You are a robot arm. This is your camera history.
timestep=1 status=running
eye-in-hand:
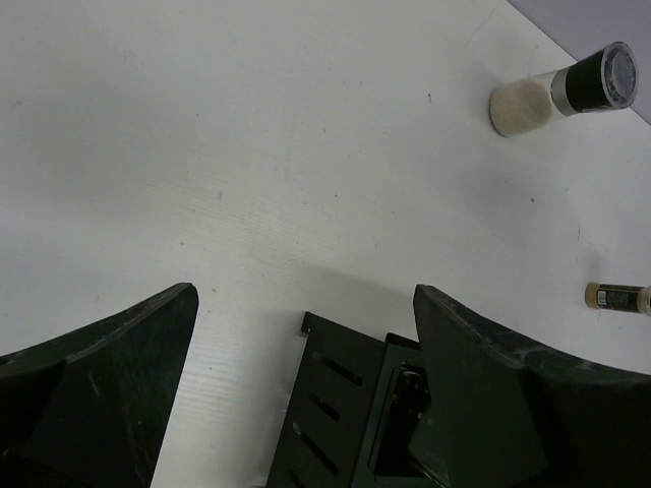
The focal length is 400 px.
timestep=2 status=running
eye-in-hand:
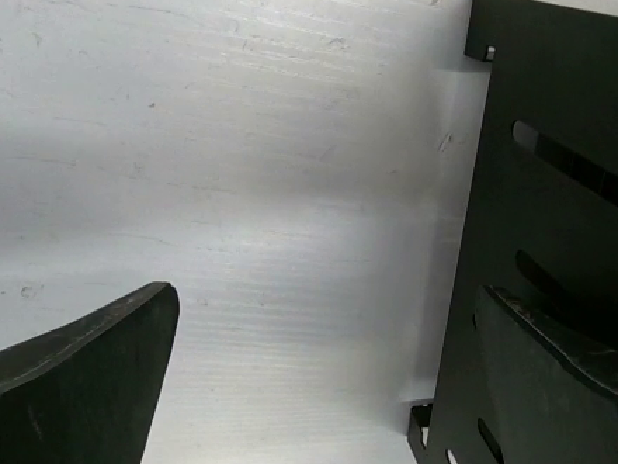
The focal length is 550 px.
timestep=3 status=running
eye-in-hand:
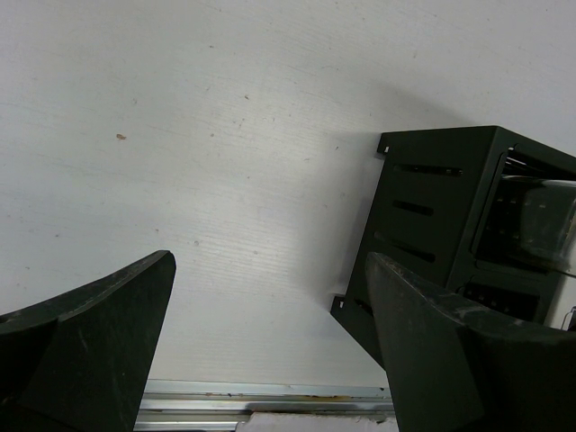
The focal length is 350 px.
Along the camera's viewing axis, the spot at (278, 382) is 14 in out.
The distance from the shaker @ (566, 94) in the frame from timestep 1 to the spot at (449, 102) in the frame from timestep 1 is 5 in.
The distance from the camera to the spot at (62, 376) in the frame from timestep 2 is 4 in.
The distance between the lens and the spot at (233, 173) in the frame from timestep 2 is 7 in.
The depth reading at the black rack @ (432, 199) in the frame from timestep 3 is 10 in.
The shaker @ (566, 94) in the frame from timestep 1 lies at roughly 16 in from the camera.
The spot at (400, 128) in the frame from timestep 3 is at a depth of 14 in.
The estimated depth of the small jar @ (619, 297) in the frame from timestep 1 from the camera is 21 in.
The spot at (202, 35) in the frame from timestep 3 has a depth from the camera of 11 in.
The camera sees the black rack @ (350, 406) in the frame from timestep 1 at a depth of 11 in.
